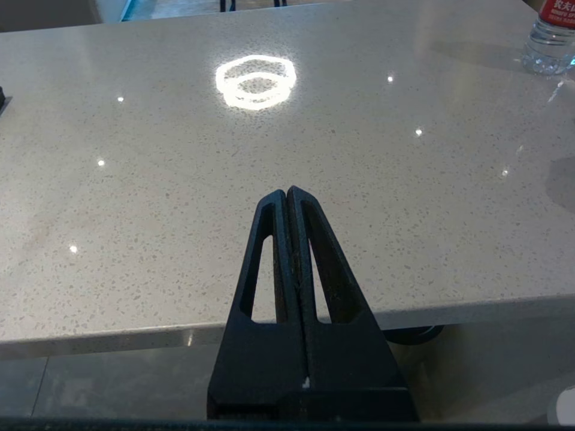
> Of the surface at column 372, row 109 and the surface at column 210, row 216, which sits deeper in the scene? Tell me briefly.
Probably the surface at column 372, row 109.
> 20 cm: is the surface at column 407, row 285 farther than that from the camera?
yes
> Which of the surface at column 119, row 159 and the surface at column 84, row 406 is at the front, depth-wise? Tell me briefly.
Looks like the surface at column 119, row 159.
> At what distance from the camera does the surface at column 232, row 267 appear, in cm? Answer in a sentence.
The depth is 32.4 cm.
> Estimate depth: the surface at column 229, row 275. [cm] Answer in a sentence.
It's roughly 31.9 cm from the lens.
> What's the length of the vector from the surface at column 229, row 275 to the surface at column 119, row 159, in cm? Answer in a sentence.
It's about 20.5 cm.
